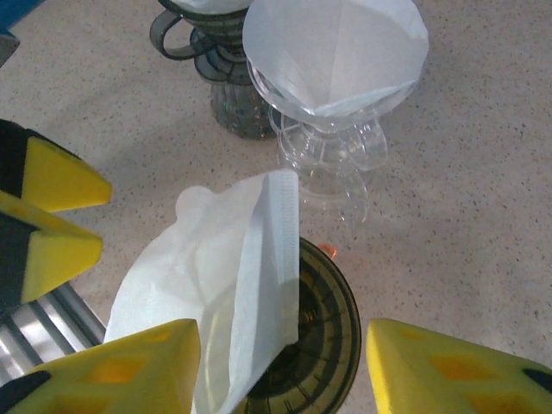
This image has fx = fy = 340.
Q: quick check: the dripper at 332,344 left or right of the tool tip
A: In the photo, the dripper at 332,344 is found to the right of the gripper.
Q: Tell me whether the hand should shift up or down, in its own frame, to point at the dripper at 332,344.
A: For pointing at the dripper at 332,344, the required vertical shift in the gripper frame is down.
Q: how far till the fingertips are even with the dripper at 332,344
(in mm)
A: To be level with the dripper at 332,344, the gripper must still advance 53 millimetres.
